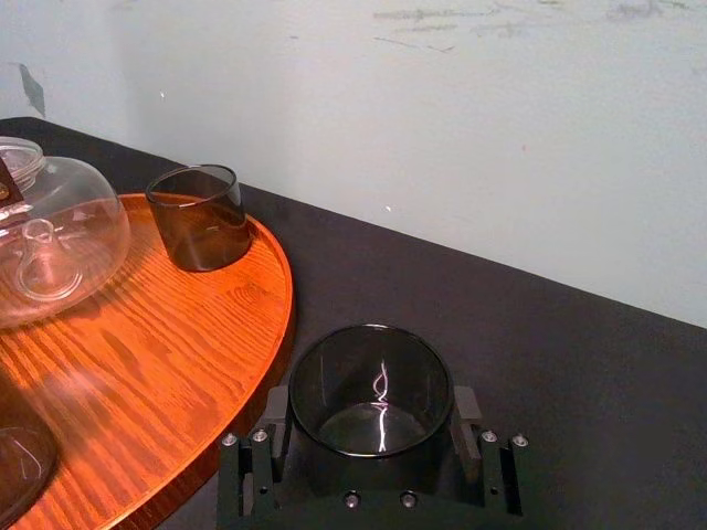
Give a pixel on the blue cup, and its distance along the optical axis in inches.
no blue cup visible
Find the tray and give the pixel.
column 277, row 292
